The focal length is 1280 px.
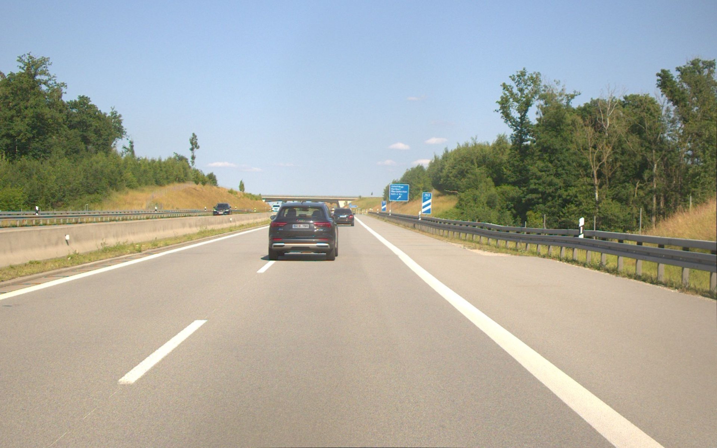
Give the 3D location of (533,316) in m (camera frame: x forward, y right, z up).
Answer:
(17.91, 2.48, -1.34)

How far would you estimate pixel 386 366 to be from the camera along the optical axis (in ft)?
40.3

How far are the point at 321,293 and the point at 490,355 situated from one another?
9.47 meters

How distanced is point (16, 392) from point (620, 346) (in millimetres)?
6763

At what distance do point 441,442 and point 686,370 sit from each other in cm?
445

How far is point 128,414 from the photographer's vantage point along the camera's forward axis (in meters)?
9.32

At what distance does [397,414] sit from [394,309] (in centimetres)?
959

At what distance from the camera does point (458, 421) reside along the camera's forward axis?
9.21m

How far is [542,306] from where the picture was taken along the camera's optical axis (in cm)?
1966

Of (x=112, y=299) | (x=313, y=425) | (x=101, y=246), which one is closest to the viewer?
(x=313, y=425)

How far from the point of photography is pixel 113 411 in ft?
31.0

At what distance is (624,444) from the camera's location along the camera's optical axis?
27.4ft

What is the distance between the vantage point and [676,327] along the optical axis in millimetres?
16359

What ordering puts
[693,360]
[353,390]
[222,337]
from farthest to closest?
[222,337]
[693,360]
[353,390]

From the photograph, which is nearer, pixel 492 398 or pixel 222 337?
pixel 492 398

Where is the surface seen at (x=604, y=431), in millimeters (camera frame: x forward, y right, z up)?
(8812, 1711, -1449)

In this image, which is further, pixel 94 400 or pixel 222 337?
pixel 222 337

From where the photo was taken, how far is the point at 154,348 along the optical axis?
1357cm

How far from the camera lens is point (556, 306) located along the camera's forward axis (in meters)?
19.6

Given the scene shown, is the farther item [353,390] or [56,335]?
[56,335]

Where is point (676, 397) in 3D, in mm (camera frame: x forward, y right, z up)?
(10325, 2582, -1429)

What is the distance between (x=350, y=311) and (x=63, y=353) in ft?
20.5

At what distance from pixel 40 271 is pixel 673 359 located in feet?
54.7
